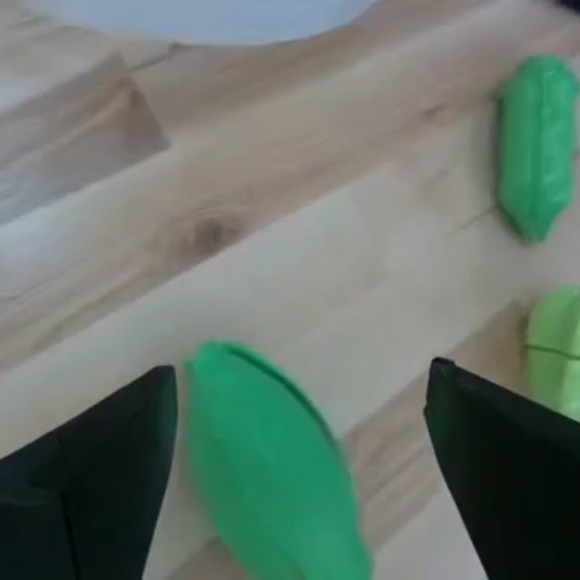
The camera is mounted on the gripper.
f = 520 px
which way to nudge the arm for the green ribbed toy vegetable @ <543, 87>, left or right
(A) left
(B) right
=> (B) right
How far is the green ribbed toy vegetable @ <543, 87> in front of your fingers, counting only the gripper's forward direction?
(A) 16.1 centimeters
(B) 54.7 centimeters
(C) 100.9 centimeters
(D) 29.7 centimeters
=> (A) 16.1 centimeters
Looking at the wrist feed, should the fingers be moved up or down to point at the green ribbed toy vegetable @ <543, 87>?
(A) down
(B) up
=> (B) up
